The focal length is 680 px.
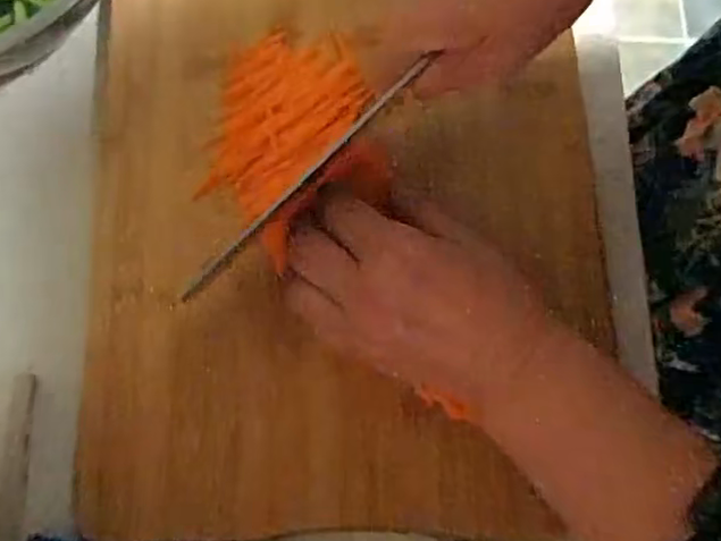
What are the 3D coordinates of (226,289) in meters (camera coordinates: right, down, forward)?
(-0.077, 0.010, 0.383)

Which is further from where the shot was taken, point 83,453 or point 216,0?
point 216,0

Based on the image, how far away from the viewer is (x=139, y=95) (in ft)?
1.343

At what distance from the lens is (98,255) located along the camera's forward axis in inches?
15.34

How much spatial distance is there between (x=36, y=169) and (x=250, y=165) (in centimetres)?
15.0

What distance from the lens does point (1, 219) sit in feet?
1.348

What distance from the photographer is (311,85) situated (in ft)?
1.315

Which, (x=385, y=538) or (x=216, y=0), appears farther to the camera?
(x=216, y=0)

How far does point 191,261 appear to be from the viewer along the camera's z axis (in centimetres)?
38.4

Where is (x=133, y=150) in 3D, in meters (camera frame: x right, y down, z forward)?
(-0.141, -0.074, 0.403)

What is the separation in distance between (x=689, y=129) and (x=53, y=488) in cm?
38.7

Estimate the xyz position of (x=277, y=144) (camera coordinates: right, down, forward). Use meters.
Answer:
(-0.049, -0.074, 0.389)

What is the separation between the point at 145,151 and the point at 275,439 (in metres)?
0.185

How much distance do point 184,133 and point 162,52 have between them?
59 mm

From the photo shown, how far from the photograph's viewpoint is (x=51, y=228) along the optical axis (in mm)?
422

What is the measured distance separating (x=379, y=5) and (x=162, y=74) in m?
0.144

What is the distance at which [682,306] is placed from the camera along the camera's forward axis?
15.61 inches

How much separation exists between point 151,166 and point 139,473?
174mm

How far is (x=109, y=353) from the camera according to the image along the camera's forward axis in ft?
1.236

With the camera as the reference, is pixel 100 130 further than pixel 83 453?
Yes

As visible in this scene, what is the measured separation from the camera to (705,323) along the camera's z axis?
1.222 ft
